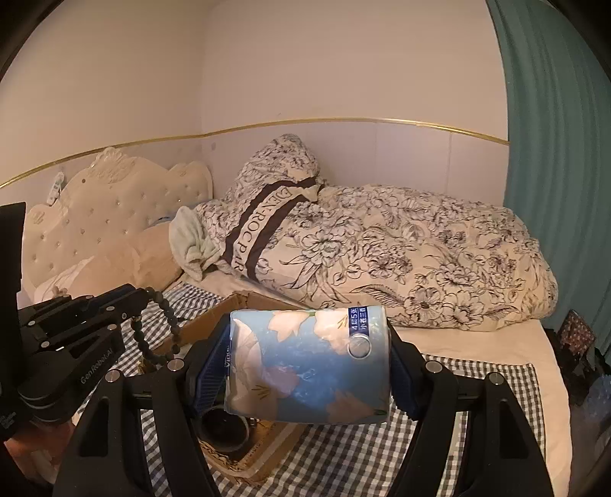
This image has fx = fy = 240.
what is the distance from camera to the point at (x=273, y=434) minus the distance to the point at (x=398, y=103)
-29.3 inches.
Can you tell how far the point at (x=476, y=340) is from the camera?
18.4 inches.
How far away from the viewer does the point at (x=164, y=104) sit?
48.2 inches.
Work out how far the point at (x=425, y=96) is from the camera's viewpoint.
34.3 inches.
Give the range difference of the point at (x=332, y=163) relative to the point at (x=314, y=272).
25.8 inches.
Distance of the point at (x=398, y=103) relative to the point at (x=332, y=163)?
20.1 inches.
